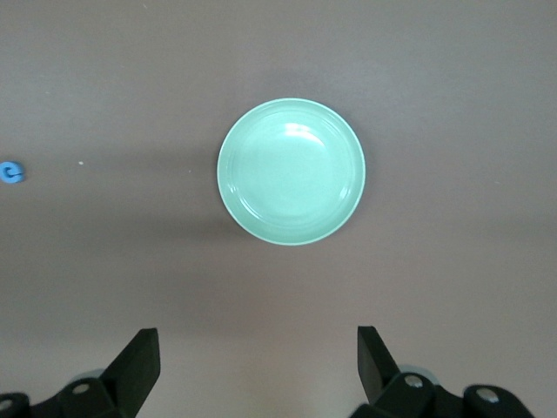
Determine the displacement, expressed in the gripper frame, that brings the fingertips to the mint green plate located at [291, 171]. 0.029 m right, then 0.077 m up, then 0.319 m forward
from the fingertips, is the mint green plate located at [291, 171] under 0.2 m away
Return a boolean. False
